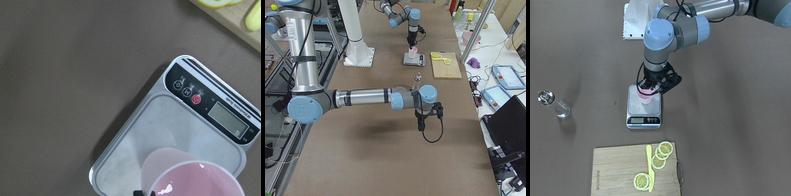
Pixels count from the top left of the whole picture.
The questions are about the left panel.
Prompt: Estimate how far from the lens the red button located at (197,99) is. (Unit: millimetres) Number only.
Response: 238

Prompt: What's the length of the vector from the LCD located at (228,119) to the red button located at (197,99) (millimetres)? Number only.
Response: 48

Prompt: If I'm looking through this camera, how far away is the LCD located at (228,119) (millimetres)? Number only.
Response: 242

Prompt: Give the 3D distance separating the spot at pixel (78,182) and the spot at pixel (64,159). (Unit: millimetres) Number only.
Response: 37

Prompt: quick check: the spot at pixel (201,166) or the spot at pixel (64,159) closer to cam?
Response: spot at pixel (201,166)

Prompt: what depth is the spot at pixel (78,182) at
(Unit: millimetres) Number only.
Response: 259

Prompt: Taking depth into account, what's the distance between the spot at pixel (191,98) and the spot at pixel (5,18) (millimetres)? Number only.
Response: 259

